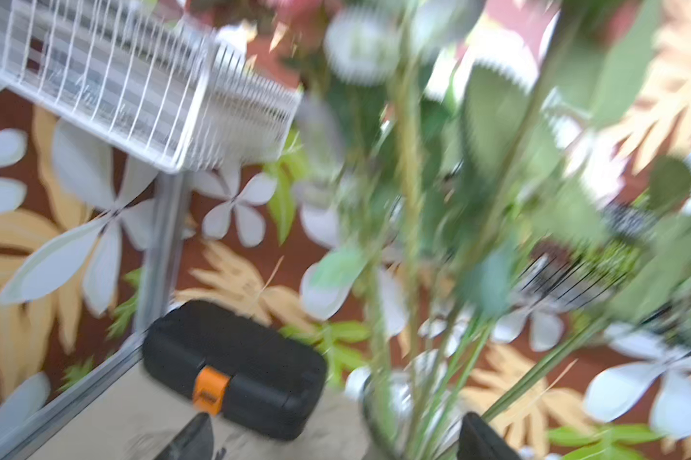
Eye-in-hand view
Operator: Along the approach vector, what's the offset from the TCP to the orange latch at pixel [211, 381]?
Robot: 22.8 centimetres
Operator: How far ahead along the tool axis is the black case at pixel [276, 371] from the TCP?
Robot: 25.6 centimetres
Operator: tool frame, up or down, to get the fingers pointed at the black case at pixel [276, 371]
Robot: Down
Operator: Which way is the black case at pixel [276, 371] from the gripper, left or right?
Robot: Left
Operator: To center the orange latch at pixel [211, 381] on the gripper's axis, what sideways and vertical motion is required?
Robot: Left 15.6 centimetres / down 23.3 centimetres
